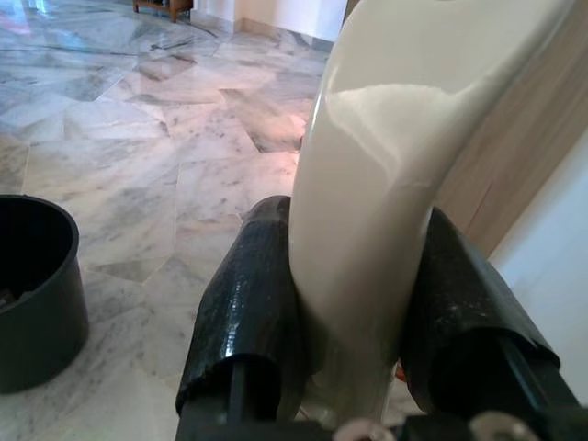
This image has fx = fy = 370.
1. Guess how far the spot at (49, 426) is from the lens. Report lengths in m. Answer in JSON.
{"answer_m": 0.712}
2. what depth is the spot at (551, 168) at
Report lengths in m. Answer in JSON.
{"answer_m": 0.690}
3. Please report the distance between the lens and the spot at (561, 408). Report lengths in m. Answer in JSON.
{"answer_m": 0.067}
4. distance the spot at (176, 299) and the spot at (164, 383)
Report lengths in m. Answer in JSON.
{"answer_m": 0.200}
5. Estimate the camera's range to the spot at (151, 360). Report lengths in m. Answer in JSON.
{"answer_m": 0.814}
